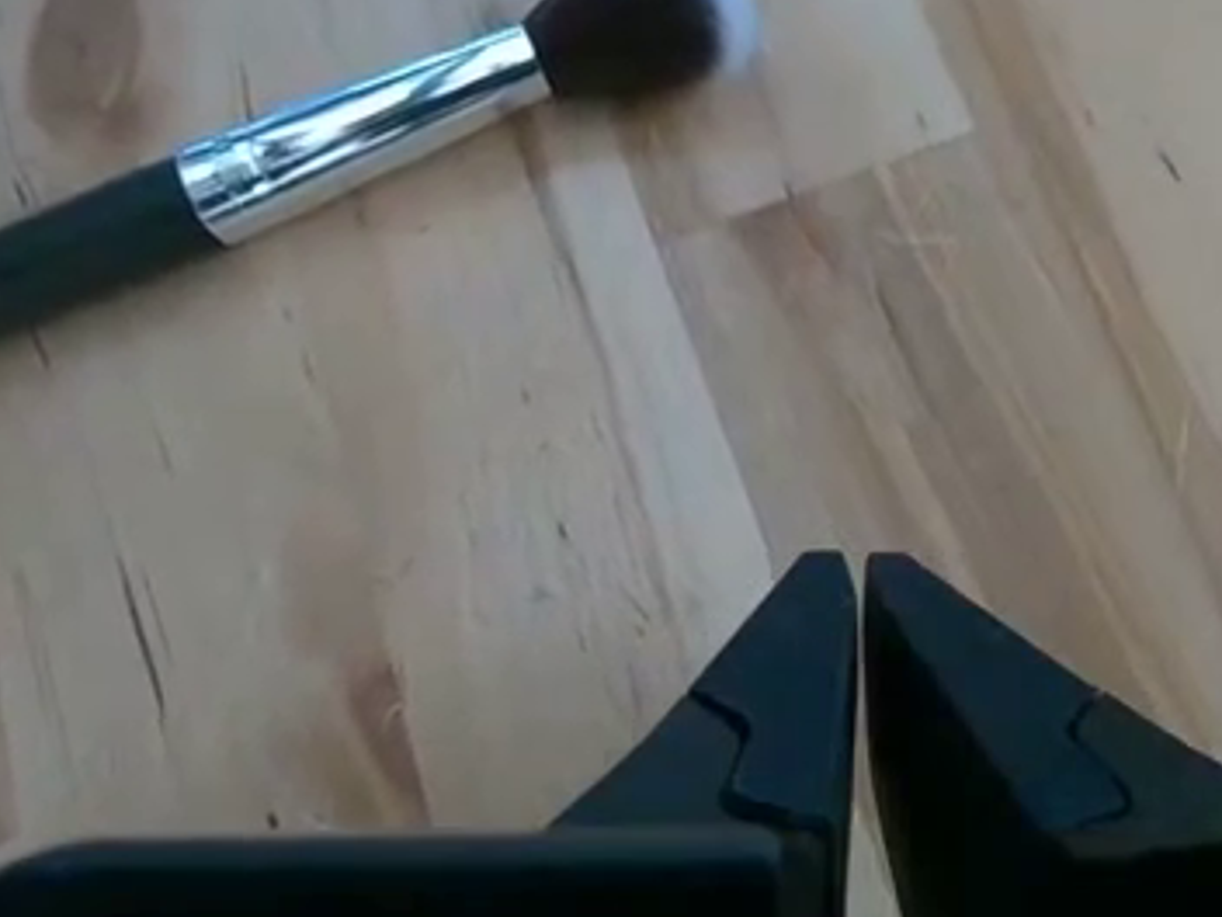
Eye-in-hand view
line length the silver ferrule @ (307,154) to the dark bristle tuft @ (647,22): 4.5 centimeters.
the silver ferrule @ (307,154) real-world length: 4.6 centimeters.
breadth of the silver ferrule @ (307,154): 1.1 centimeters.
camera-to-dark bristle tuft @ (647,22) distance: 13.9 centimeters.
